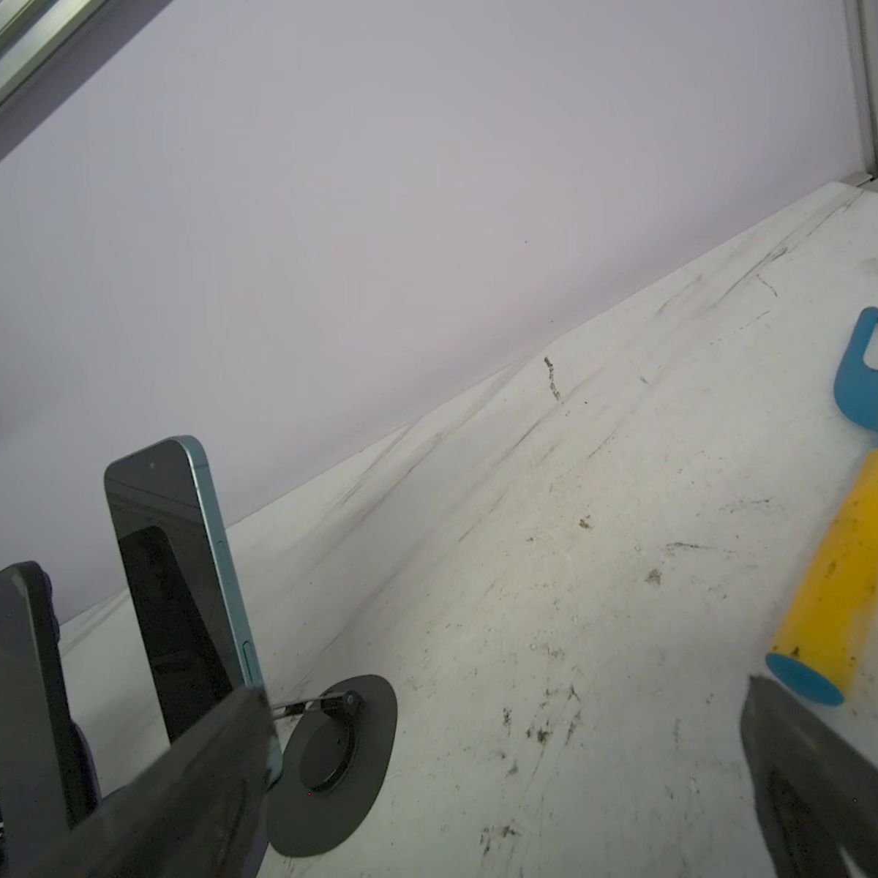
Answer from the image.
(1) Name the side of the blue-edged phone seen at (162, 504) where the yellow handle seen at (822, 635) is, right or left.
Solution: right
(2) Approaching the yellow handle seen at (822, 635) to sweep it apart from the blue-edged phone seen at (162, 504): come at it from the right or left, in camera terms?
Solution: left
